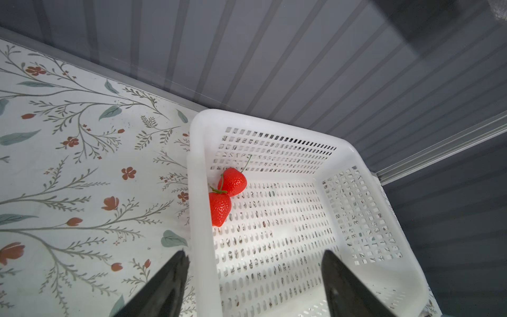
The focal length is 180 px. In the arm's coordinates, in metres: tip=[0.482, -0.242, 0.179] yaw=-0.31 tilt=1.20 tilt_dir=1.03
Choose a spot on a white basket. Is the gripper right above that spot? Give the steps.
White basket: pixel (310, 205)
Going straight down, the gripper lands at: (218, 272)
Gap right in the picture ~ 0.224 m
Gap up in the picture ~ 0.139 m
Picture right, in the arm's axes = (cos(yaw), sin(yaw)) = (cos(-0.31), sin(-0.31)) = (0.952, -0.305)
Picture up, in the arm's axes = (-sin(yaw), cos(yaw)) = (0.305, 0.952)
Move = gap right * picture right + gap up * picture up = 0.224 * (0.952, -0.305) + 0.139 * (0.305, 0.952) = (0.256, 0.064) m
Goal = tip + move = (0.482, -0.242) + (0.256, 0.064) = (0.738, -0.178) m
Distance to move = sqrt(0.256**2 + 0.064**2) = 0.264 m
Lined up (within 0.02 m)? 0.264 >= 0.02, so no
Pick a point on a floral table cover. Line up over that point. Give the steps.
Floral table cover: pixel (94, 139)
Going straight down, the gripper lands at: (218, 272)
Gap right in the picture ~ -0.147 m
Gap up in the picture ~ 0.140 m
Picture right, in the arm's axes = (cos(yaw), sin(yaw)) = (cos(-0.31), sin(-0.31)) = (0.952, -0.305)
Picture up, in the arm's axes = (-sin(yaw), cos(yaw)) = (0.305, 0.952)
Move = gap right * picture right + gap up * picture up = -0.147 * (0.952, -0.305) + 0.140 * (0.305, 0.952) = (-0.097, 0.178) m
Goal = tip + move = (0.482, -0.242) + (-0.097, 0.178) = (0.385, -0.064) m
Distance to move = sqrt((-0.097)**2 + 0.178**2) = 0.203 m
Lined up before moving (within 0.02 m)? 0.203 >= 0.02, so no
